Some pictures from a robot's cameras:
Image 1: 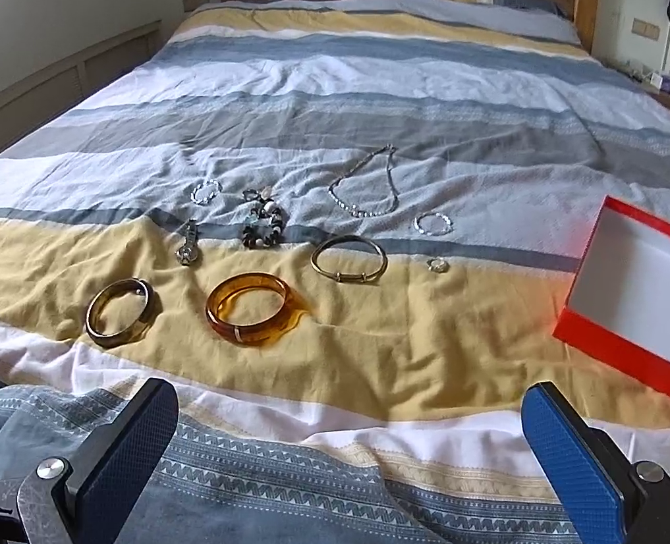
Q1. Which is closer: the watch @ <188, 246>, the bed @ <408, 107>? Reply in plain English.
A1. Going with the watch.

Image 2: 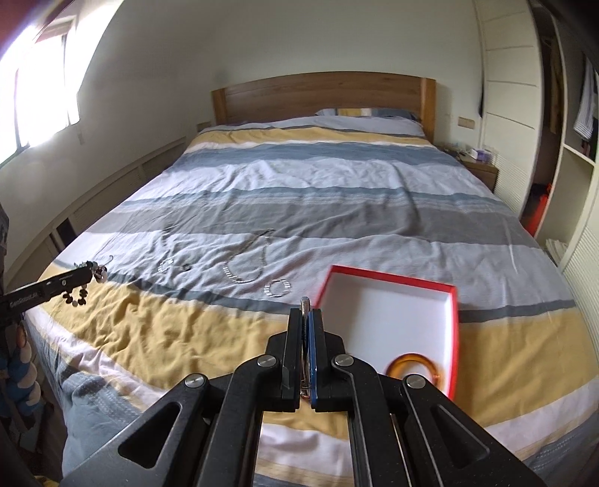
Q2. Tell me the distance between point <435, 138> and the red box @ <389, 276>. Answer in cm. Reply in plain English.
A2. 185.9 cm or so.

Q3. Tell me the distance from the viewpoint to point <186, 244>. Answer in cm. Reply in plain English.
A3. Roughly 51.4 cm.

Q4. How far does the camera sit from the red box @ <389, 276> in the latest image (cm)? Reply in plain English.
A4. That's 34.1 cm.

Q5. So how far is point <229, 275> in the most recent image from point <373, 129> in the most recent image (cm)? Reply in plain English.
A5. Roughly 137.6 cm.

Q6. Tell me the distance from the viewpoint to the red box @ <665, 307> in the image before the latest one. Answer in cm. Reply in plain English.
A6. 31.1 cm from the camera.

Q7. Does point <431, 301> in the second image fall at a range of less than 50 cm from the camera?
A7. Yes.

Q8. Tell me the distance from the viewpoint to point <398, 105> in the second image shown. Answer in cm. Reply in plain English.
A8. It's roughly 140.3 cm from the lens.

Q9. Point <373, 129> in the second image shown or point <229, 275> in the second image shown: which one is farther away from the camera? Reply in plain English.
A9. Point <373, 129> in the second image shown, by depth.

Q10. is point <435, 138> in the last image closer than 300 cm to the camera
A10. Yes.

